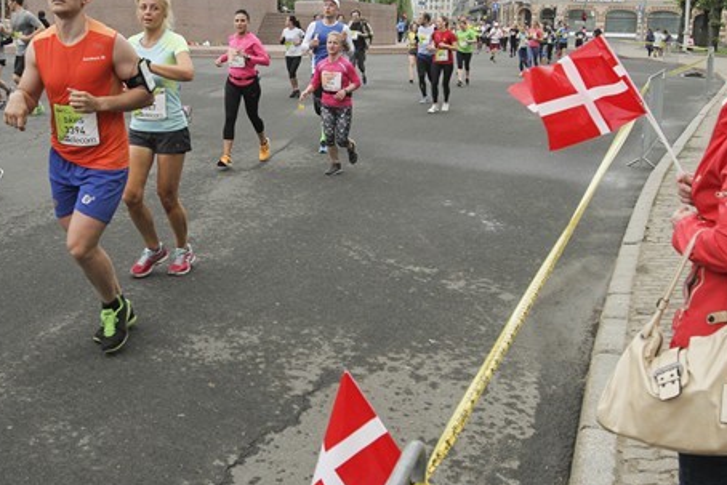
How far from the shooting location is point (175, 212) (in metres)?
6.58

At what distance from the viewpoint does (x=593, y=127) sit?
417cm

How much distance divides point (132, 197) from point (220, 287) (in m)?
0.89

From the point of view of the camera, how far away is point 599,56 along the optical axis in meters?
4.13

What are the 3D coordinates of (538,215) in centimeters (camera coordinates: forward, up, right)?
(898, 27, 171)

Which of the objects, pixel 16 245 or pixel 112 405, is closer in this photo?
pixel 112 405

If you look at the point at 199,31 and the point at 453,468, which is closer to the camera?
the point at 453,468

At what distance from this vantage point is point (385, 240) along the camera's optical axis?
776 centimetres

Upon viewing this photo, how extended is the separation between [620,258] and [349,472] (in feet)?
17.4

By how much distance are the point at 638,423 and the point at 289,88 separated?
752 inches

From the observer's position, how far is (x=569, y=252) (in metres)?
7.79

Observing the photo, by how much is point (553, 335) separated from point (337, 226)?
2.87 m

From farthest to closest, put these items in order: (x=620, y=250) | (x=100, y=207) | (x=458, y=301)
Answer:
(x=620, y=250) > (x=458, y=301) > (x=100, y=207)

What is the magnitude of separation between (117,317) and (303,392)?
1.22m

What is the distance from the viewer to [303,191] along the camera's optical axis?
9721 mm

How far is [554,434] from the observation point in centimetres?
443

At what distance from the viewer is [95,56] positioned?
193 inches

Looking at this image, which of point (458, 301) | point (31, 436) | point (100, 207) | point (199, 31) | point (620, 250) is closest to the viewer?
point (31, 436)

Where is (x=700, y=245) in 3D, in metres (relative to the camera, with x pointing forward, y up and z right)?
(2.51, -0.01, 0.90)

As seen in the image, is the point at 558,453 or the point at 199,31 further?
the point at 199,31

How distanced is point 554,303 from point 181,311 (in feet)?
8.47

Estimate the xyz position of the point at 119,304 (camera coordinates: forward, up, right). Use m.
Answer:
(5.17, -0.37, -1.42)

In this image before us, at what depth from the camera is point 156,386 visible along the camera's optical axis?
15.3 feet
